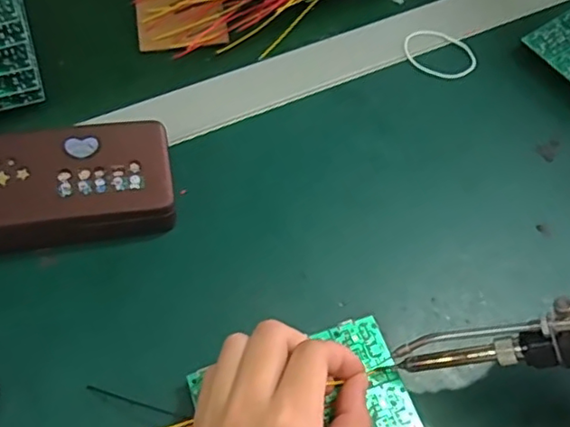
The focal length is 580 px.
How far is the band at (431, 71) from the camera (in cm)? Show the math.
Edges: (404, 40), (476, 69)
Real size ≈ 5.7 cm
Apparent size = √((476 − 404)² + (69 − 40)²) = 78 px
Depth = focal length × real size / apparent size = 580 × 5.7 / 78 = 42.4 cm
